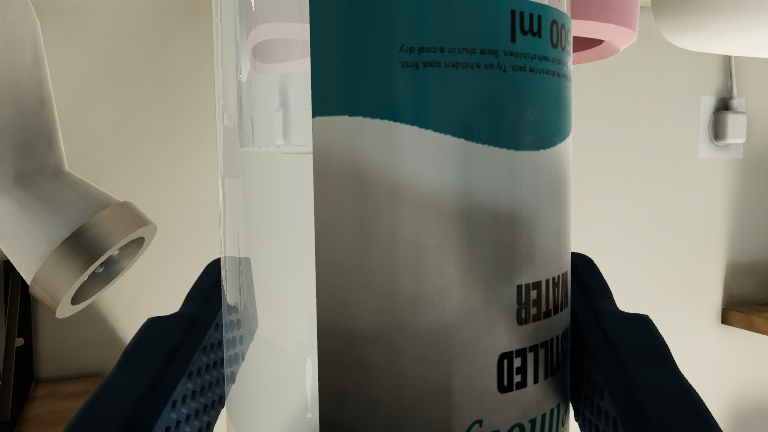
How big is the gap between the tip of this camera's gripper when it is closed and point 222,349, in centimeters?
4.7

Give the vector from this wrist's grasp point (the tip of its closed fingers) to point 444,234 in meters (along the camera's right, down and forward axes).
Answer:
(0.006, -0.015, -0.058)

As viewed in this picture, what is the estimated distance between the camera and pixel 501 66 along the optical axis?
0.347 ft

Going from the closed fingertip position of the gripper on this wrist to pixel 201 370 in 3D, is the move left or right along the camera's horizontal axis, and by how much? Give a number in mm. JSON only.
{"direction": "left", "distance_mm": 38}

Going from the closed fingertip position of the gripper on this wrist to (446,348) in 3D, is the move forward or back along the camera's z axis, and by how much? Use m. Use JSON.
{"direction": "back", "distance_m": 0.057}

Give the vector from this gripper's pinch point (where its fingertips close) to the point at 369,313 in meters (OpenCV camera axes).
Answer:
(-0.006, -0.003, -0.058)

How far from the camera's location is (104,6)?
56.6 centimetres

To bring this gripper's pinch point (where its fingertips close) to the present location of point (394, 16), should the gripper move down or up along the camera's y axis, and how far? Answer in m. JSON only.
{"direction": "up", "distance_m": 0.049}

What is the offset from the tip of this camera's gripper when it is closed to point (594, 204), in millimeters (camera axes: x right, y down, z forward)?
(247, -32, 619)

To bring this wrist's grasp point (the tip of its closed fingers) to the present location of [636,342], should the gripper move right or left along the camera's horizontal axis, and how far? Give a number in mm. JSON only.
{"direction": "right", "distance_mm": 42}

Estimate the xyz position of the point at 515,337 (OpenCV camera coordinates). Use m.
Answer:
(0.022, 0.021, 0.111)

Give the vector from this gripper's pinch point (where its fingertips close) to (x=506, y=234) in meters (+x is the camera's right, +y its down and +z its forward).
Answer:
(0.017, -0.015, -0.054)

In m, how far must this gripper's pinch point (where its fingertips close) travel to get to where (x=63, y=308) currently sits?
0.143

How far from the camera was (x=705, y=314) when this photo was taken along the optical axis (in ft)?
2.837

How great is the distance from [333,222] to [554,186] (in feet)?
0.133

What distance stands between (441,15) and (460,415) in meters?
0.064

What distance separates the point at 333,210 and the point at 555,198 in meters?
0.041

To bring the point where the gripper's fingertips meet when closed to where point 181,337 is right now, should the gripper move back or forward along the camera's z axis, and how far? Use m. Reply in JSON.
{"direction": "back", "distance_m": 0.037}

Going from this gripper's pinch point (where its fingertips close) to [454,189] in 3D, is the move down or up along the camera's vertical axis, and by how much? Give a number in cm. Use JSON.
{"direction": "up", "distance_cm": 2.3}

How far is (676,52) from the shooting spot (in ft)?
2.670
